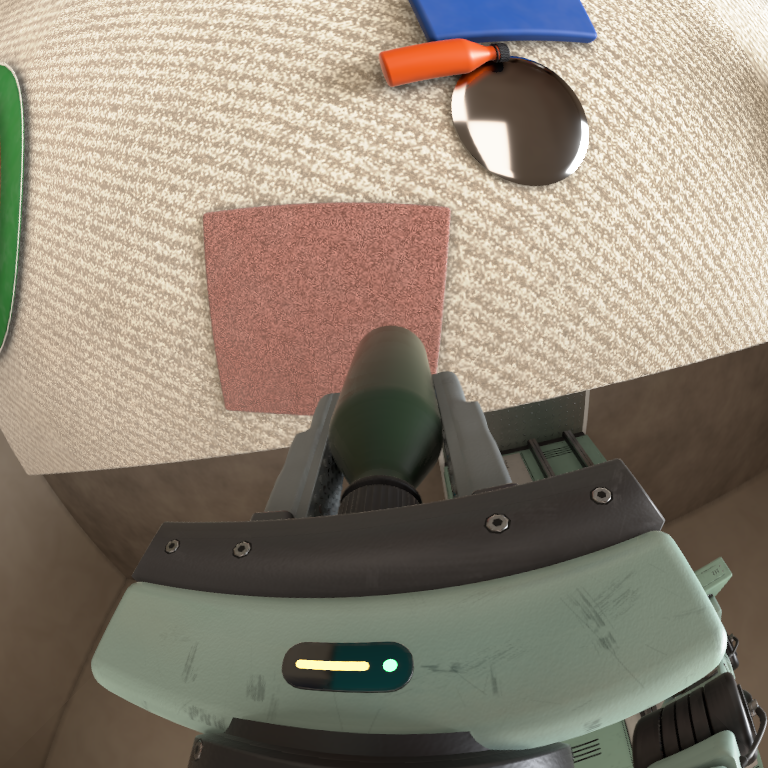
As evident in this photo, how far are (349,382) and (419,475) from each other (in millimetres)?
46

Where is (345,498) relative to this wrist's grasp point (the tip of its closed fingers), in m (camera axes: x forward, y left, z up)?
(-0.072, 0.012, -0.020)

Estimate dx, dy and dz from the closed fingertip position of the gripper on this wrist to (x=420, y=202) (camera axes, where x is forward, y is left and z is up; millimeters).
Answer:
(187, -37, 207)

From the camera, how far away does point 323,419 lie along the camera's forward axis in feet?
0.428

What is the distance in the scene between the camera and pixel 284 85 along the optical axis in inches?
10.79

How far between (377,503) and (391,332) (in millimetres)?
107

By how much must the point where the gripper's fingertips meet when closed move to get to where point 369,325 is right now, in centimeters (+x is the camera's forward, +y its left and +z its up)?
(24.1, 2.0, 7.6)

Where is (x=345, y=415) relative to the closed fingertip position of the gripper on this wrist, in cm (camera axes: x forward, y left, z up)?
(-4.6, 1.5, -0.2)

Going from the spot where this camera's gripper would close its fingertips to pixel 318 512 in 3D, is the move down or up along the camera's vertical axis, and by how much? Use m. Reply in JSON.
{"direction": "down", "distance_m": 0.029}

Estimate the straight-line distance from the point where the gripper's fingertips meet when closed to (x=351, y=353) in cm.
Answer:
26.4

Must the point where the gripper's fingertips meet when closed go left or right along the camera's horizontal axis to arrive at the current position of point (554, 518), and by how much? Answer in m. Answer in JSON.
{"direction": "right", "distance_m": 0.027}

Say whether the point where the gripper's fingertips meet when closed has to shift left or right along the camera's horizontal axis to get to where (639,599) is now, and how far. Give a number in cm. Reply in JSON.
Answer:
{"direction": "right", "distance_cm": 3.3}

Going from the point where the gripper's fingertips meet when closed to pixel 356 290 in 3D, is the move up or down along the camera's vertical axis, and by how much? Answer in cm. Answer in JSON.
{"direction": "up", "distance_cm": 11.3}

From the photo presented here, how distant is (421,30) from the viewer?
0.786 ft

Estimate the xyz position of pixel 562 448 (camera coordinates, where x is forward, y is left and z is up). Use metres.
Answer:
(1.073, -0.623, -0.225)

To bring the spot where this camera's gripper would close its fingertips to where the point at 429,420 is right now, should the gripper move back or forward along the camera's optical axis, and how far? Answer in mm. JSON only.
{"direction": "back", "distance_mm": 46}

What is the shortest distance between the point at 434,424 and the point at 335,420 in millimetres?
32

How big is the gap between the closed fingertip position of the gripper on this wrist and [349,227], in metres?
0.264

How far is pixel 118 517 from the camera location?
1735 millimetres

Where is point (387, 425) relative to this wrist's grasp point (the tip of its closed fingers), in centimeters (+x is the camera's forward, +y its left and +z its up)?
(-5.4, 0.2, -0.4)
